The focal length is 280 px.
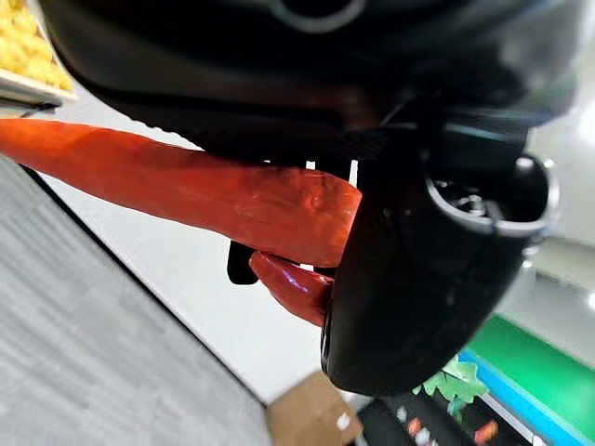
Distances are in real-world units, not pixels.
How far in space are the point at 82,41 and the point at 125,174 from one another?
5.8 cm

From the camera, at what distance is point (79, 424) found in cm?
90.5

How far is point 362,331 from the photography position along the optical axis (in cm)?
7.6

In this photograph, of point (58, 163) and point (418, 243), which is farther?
point (58, 163)

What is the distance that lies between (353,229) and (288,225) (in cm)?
2.9

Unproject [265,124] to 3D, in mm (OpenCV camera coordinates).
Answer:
(-10, -23, 59)

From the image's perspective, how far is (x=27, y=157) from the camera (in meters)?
0.099

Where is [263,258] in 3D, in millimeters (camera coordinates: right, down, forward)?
(-19, 9, 108)

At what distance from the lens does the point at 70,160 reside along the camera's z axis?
0.099 metres

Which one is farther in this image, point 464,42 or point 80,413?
point 80,413

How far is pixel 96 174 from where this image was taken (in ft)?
0.329

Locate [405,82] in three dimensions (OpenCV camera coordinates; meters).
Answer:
(0.016, -0.027, 0.049)

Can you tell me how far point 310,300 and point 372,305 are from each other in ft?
0.124

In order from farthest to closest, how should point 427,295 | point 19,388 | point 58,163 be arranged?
point 19,388, point 58,163, point 427,295

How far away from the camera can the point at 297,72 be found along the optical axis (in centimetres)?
4.9

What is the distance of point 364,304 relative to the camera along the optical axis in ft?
0.236

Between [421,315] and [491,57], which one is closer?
[491,57]

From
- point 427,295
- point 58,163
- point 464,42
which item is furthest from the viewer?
point 58,163

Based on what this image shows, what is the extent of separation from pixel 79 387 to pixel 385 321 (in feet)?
4.414

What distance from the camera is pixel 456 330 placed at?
0.220 feet

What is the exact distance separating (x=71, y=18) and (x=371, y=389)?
0.105 metres

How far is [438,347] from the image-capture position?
7.0 cm
